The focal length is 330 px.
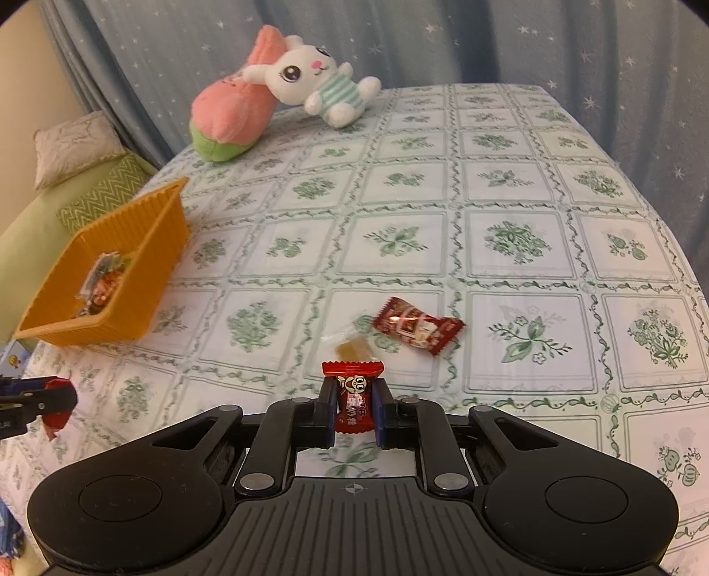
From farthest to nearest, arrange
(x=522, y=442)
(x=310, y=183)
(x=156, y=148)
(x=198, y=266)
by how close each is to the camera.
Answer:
(x=156, y=148)
(x=310, y=183)
(x=198, y=266)
(x=522, y=442)

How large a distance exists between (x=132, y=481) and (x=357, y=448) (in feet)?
0.463

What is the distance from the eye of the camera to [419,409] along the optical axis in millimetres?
91

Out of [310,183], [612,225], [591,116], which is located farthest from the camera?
[591,116]

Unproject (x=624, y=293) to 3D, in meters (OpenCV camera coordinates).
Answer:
(0.193, -0.009, 0.179)

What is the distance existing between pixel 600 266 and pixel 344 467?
0.744ft

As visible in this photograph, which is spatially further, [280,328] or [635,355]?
[280,328]

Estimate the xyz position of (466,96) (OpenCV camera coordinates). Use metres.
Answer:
(0.189, -0.353, 0.452)

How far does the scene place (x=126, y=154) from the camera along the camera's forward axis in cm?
105.1

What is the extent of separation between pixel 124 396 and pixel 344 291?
222 millimetres

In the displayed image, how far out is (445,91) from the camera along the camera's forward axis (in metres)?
0.484

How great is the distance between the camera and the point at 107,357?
280 millimetres

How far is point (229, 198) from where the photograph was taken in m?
0.394

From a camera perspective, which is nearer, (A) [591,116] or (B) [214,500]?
(B) [214,500]

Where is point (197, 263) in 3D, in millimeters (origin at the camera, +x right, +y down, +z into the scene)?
(-168, -47, 329)

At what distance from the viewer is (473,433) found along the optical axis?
8.2 centimetres

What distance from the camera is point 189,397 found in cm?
22.4

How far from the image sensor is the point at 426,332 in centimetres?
19.2

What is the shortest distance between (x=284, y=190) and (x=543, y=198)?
275 mm

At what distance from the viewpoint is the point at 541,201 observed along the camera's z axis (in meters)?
0.252

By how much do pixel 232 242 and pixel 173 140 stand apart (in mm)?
1177

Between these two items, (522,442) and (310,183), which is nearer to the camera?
(522,442)

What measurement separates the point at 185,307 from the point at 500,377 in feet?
0.899
